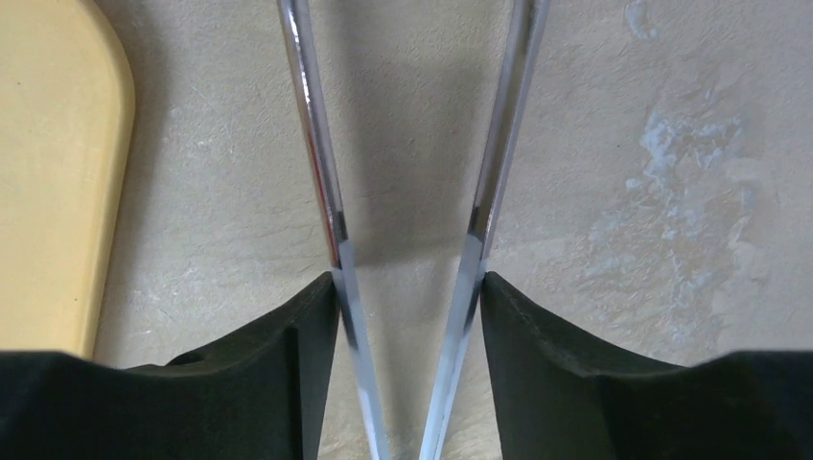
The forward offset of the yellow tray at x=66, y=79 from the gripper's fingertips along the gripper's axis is 3 cm.
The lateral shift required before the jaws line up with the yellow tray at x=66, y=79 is 10 cm to the left.
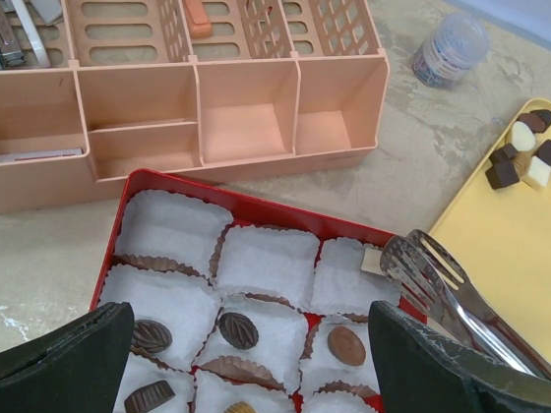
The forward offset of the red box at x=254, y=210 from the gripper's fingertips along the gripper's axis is 17 cm.
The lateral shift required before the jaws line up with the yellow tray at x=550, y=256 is 31 cm to the right.
